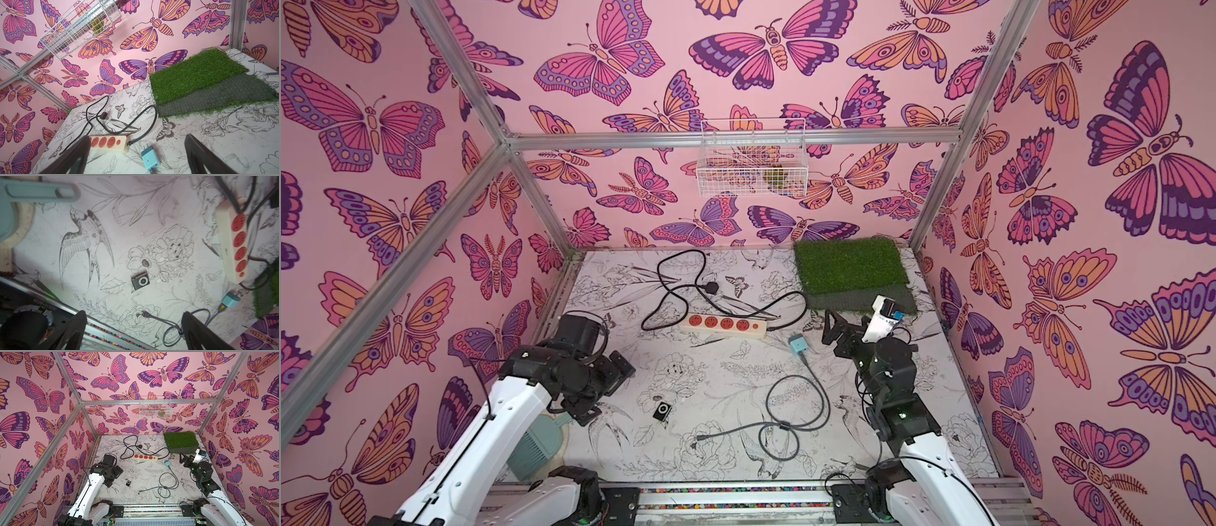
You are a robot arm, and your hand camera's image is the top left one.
Q1. If I wanted my jaws lined up with the teal charger adapter at (x=150, y=158), how far would I slide sideways? Roughly is fine.
A1. 4 cm to the right

Q2. Estimate the left/right move needed to align the gripper with the cream power strip at (x=108, y=144). Roughly is fine.
A2. 11 cm to the left

Q3. Report the teal charger adapter at (x=150, y=158)'s offset above or below the gripper's aim line in the tool frame. Roughly is fine.
A3. 21 cm down

